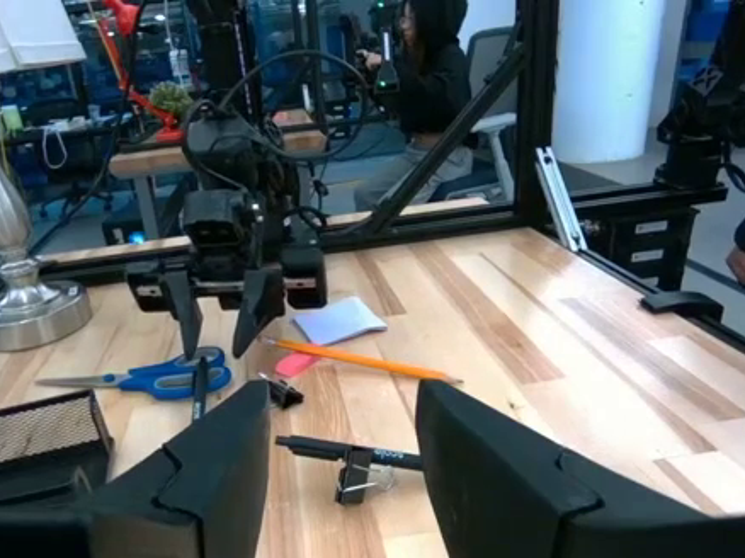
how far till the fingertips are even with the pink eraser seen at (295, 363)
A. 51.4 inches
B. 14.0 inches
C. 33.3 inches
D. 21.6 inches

B.

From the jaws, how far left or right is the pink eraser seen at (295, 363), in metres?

0.012 metres left

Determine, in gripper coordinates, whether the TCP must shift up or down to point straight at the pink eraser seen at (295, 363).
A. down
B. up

A.

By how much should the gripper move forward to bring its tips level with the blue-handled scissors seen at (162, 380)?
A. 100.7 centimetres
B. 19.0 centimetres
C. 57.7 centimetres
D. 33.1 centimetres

D.

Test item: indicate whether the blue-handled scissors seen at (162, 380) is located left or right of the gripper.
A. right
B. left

B.

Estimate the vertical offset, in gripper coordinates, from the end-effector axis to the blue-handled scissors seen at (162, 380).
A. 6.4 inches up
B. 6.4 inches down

B.

